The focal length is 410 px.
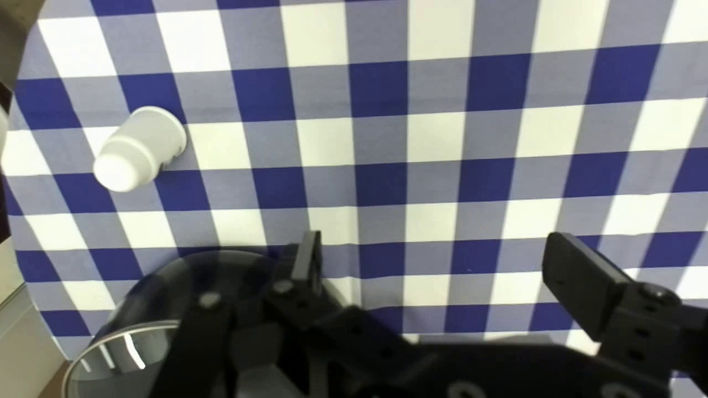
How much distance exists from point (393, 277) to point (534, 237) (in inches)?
5.40

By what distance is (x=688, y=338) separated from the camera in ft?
0.368

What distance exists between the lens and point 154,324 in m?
0.284

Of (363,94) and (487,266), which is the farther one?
(487,266)

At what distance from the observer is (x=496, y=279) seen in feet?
1.316

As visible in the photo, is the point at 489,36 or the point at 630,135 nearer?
the point at 489,36

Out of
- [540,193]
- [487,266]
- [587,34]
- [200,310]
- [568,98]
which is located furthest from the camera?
[487,266]

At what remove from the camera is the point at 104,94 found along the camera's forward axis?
31.5 cm

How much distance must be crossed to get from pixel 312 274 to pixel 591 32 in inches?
10.75

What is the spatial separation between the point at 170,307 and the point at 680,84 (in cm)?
40.6

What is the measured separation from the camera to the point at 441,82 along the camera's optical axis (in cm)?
30.4

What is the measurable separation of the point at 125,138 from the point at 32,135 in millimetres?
127

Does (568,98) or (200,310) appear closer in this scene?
(200,310)

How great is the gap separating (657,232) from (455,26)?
0.262 meters

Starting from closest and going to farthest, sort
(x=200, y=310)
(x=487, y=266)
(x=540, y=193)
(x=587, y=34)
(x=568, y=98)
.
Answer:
(x=200, y=310)
(x=587, y=34)
(x=568, y=98)
(x=540, y=193)
(x=487, y=266)

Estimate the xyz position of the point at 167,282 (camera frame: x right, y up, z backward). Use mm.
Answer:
(-153, -67, -331)

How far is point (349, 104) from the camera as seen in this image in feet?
1.033

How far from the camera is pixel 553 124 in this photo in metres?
0.317

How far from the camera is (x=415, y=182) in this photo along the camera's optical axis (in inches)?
13.73

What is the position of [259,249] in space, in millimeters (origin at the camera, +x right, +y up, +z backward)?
(-92, -47, -389)

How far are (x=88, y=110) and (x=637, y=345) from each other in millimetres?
373

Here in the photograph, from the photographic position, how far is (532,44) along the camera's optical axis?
0.943ft

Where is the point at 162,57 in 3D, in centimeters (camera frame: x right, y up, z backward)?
(-14.1, 10.5, -29.9)
